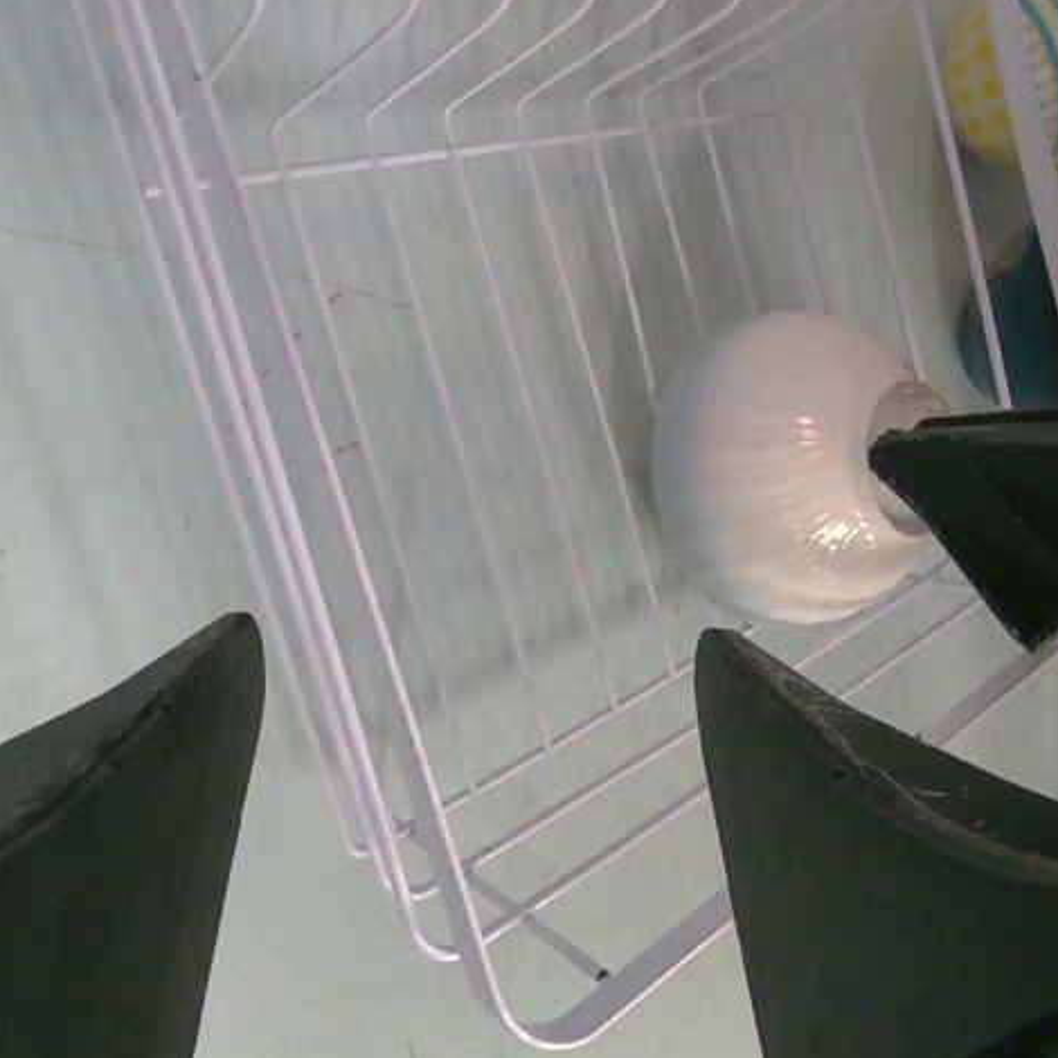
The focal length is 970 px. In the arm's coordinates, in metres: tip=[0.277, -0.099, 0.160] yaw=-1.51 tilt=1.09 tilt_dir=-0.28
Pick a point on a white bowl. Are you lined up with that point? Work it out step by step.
White bowl: at (795, 541)
Where the gripper would land if lowered straight down: (192, 643)
Offset right in the image ≈ 0.186 m
Offset up in the image ≈ 0.034 m
Image right, in the arm's axes = (cos(yaw), sin(yaw)) = (cos(-1.51), sin(-1.51)) = (0.061, -0.998)
Image up, in the arm's axes = (-sin(yaw), cos(yaw)) = (0.998, 0.061)
Move = offset right × image right + offset up × image up = 0.186 × (0.061, -0.998) + 0.034 × (0.998, 0.061) = (0.045, -0.184) m
Goal = tip + move = (0.277, -0.099) + (0.045, -0.184) = (0.322, -0.283) m
Distance to move = √(0.045² + (-0.184)²) = 0.189 m
Lined up (within 0.02 m)? 0.189 ≥ 0.02, so no
